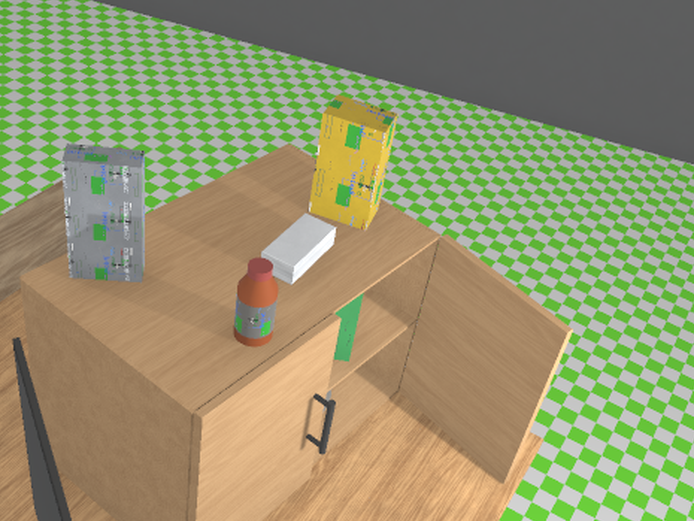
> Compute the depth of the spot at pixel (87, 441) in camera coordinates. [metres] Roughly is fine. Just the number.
1.3
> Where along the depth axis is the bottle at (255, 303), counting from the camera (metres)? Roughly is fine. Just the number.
1.1
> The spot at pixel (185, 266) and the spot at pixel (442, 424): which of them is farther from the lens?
spot at pixel (442, 424)
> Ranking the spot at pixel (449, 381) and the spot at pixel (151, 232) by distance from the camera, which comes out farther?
spot at pixel (449, 381)
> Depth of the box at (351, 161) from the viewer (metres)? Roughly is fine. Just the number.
1.3
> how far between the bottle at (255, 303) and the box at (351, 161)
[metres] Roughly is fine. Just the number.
0.3
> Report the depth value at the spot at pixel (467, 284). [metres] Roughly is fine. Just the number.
1.4
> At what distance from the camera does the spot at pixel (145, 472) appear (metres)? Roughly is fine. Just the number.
1.2
